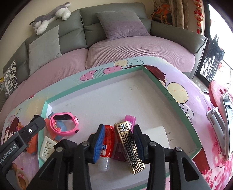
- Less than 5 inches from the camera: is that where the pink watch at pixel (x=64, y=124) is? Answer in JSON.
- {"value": false}
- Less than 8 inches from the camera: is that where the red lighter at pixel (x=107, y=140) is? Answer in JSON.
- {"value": true}
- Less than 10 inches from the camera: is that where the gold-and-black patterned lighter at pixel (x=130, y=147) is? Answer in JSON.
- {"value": true}
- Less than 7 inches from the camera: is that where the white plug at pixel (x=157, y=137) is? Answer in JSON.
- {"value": true}
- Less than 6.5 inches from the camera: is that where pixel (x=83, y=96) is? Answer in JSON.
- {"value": false}
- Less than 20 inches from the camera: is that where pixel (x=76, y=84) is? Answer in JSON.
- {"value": true}
